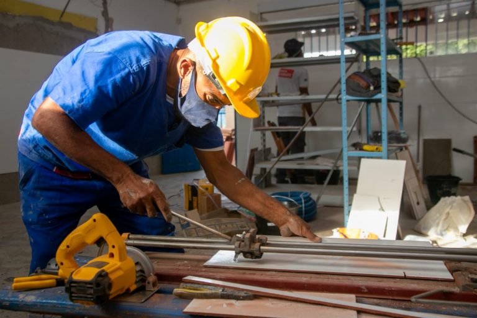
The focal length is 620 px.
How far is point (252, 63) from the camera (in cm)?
160.7
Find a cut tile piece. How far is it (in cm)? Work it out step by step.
Pixel: (380, 192)
Edges: (380, 236), (381, 159)
Span in pixels = sqrt((381 - 380)^2 + (236 - 159)^2) = 77 px
Physical span: about 40.8 cm
Depth = focal length * physical span / span in pixels = 620 * 40.8 / 77 = 328.5 cm
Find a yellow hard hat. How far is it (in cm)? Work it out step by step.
Pixel: (235, 60)
Edges: (216, 19), (258, 115)
Span in pixels = sqrt((258 - 216)^2 + (115 - 19)^2) = 105 px
Physical span: about 27.6 cm
Depth = focal length * physical span / span in pixels = 620 * 27.6 / 105 = 163.0 cm
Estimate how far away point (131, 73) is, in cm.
160.4
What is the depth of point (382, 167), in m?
3.27
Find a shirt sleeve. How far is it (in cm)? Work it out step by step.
Pixel: (94, 87)
Edges: (59, 106), (128, 68)
Span in pixels = sqrt((128 - 59)^2 + (106 - 68)^2) = 79 px
Physical span: about 20.1 cm
Depth = focal length * physical span / span in pixels = 620 * 20.1 / 79 = 157.7 cm
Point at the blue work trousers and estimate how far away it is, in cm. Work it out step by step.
Pixel: (69, 206)
Edges: (20, 201), (174, 227)
Span in pixels = sqrt((174 - 20)^2 + (227 - 201)^2) = 156 px
Physical span: about 46.3 cm
Depth = focal length * physical span / span in pixels = 620 * 46.3 / 156 = 184.0 cm
